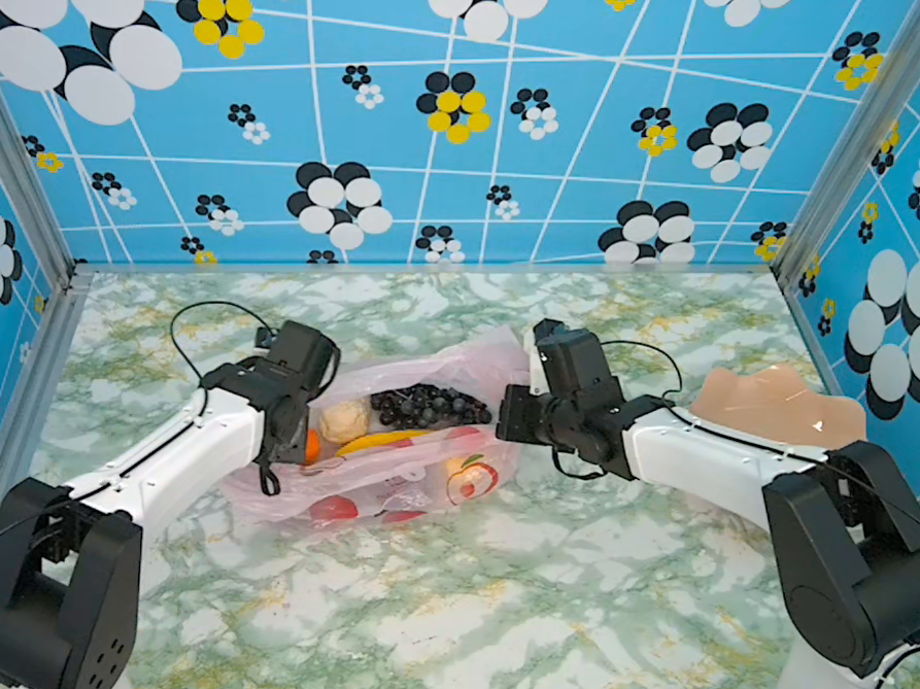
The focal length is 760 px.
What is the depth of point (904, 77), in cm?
96.7
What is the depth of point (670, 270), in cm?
124.8
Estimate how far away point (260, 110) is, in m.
1.054
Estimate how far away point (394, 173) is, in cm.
113.7
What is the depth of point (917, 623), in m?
0.494
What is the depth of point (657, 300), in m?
1.184
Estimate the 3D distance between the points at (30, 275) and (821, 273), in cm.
124.1
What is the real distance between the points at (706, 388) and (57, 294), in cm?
100.6
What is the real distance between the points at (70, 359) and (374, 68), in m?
0.604
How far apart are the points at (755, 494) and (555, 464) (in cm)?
29.9
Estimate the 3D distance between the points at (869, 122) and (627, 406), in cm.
62.4
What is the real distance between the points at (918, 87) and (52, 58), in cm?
111.3
